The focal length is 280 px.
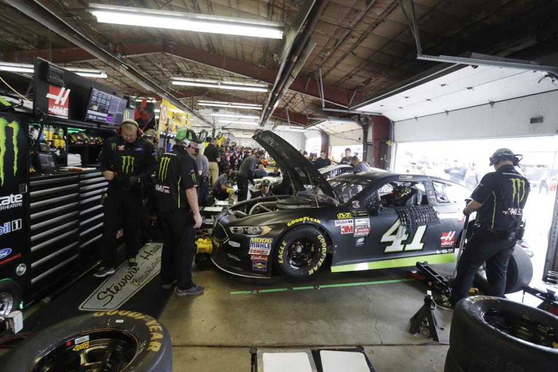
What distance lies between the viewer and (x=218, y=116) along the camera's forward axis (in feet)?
62.0

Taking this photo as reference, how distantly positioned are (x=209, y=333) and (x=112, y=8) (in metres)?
4.67

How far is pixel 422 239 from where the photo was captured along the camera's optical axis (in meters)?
3.76

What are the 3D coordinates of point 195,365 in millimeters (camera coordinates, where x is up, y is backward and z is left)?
(-1349, -2072, 627)

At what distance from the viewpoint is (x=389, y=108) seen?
8.32 meters

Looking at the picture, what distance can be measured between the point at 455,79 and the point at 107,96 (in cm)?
585

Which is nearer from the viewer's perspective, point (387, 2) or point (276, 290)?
point (276, 290)

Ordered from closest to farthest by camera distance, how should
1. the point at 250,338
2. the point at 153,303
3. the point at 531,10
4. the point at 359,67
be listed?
the point at 250,338
the point at 153,303
the point at 531,10
the point at 359,67

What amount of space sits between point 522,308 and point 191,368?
92.9 inches

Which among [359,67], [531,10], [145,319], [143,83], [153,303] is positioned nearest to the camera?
[145,319]

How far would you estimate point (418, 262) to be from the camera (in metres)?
3.63

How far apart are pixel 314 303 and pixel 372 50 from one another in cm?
563

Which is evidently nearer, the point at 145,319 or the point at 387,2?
the point at 145,319

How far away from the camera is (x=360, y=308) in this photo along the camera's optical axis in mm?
2973

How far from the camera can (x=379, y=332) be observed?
2.59 metres

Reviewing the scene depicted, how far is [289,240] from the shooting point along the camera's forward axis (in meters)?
3.24

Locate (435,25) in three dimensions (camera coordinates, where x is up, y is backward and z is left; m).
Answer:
(2.78, -4.78, -2.71)

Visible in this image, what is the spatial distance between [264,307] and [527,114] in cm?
600

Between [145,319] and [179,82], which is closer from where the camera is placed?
[145,319]

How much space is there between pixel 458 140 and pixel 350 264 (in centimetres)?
572

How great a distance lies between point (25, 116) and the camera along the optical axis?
2438 mm

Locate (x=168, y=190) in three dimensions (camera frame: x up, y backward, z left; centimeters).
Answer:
(-5, -290, 116)

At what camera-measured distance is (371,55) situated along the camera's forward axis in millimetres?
6449
